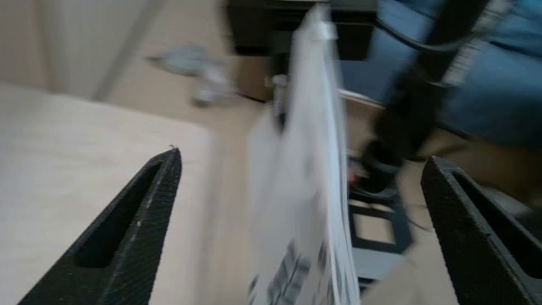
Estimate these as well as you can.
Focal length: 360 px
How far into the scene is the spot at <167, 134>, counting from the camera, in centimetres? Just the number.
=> 41.7
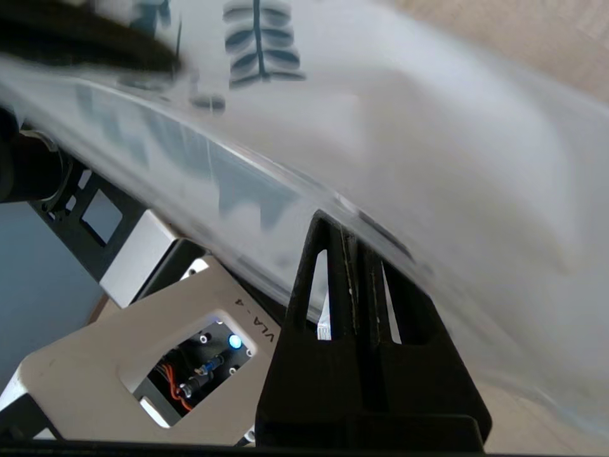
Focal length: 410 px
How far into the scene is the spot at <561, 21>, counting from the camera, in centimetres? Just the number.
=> 16.5
